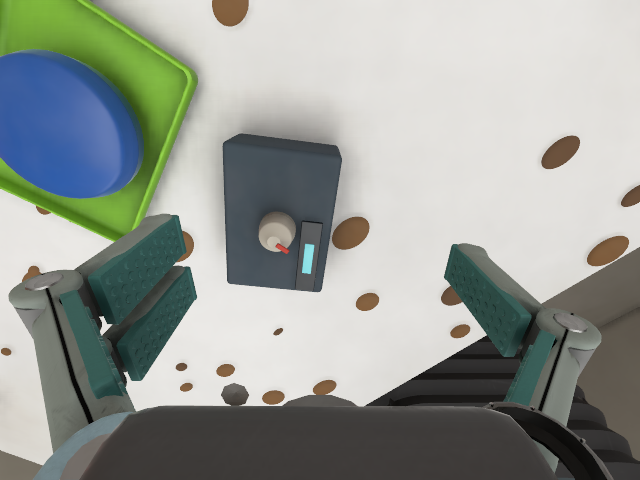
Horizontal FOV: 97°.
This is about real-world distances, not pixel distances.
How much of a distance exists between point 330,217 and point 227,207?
84mm

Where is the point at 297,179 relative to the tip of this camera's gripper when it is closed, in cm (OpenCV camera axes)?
(-1.7, -5.6, 8.7)

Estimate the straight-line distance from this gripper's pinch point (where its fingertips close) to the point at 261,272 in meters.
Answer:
0.139

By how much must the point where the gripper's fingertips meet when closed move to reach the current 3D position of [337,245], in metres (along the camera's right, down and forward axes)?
(0.019, -0.003, 0.169)

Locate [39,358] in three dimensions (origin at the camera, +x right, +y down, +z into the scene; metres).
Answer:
(-0.061, 0.026, 0.062)

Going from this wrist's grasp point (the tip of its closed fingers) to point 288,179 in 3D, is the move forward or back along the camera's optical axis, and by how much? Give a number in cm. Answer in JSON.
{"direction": "forward", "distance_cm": 8.7}

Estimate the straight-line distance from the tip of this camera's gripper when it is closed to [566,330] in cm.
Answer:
8.9

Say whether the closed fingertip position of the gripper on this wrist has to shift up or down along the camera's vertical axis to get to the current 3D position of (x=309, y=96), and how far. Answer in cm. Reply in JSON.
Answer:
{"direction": "up", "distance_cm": 12.9}

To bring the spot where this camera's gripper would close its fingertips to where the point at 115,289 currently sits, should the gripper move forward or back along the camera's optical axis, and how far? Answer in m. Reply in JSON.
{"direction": "back", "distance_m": 0.047}

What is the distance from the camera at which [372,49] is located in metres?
0.222

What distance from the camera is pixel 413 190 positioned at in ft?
0.904

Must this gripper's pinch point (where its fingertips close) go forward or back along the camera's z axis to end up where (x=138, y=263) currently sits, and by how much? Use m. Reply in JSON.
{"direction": "back", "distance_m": 0.037}

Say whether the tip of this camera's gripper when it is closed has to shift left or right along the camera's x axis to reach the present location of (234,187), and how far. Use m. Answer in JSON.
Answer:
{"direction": "left", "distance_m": 0.066}

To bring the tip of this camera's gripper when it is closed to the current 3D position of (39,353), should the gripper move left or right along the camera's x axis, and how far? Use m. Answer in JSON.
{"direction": "left", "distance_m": 0.061}

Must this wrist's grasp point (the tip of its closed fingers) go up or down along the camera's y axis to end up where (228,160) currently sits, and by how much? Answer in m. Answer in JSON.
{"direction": "up", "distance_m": 0.069}

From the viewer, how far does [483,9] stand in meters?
0.211

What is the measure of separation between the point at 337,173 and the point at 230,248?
11.2 centimetres

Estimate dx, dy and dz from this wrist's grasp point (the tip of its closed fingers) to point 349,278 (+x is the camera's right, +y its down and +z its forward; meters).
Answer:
(0.034, 0.035, 0.191)

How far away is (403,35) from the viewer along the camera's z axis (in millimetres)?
218

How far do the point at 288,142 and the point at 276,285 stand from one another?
128 millimetres
